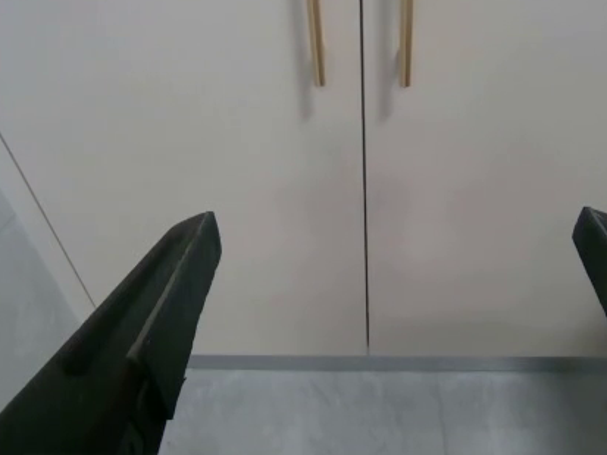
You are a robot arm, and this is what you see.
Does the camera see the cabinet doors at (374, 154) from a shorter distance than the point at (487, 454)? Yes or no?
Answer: yes
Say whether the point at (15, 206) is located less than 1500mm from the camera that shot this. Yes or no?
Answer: yes
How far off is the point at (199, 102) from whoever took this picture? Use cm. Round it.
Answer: ~50cm
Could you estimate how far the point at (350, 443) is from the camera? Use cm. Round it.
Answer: ~73cm
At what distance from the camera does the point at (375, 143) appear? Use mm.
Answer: ~509mm
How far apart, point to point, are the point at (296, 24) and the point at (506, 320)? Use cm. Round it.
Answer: ~49cm
